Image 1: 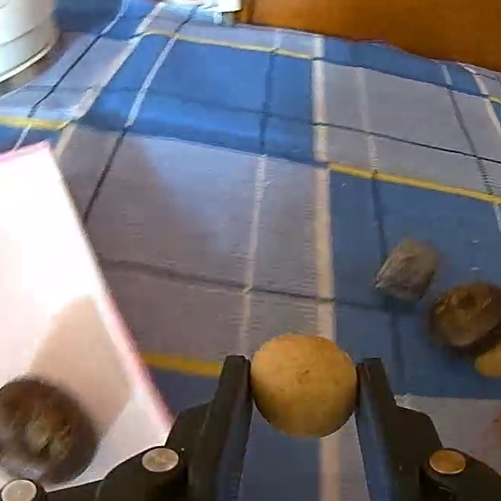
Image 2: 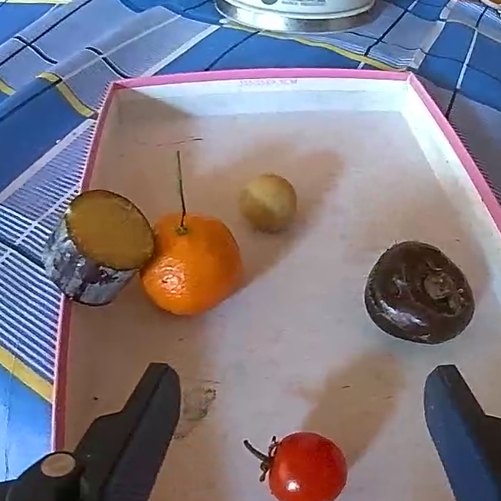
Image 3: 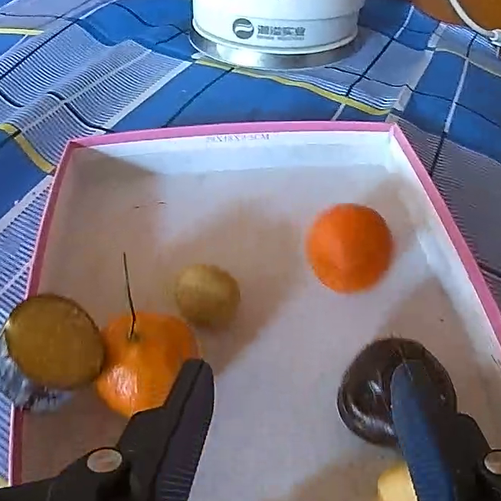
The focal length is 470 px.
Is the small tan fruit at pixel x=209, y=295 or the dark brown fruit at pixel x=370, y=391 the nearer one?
The dark brown fruit
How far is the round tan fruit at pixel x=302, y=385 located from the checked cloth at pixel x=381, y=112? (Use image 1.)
12.5 inches
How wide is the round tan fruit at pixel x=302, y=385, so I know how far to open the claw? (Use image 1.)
1.0 inches
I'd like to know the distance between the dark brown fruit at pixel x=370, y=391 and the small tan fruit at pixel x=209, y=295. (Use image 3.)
3.0 inches
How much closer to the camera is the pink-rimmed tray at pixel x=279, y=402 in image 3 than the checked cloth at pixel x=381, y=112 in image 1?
7.8 inches
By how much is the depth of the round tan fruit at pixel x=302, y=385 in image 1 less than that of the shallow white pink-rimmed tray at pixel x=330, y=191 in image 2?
5.6 inches
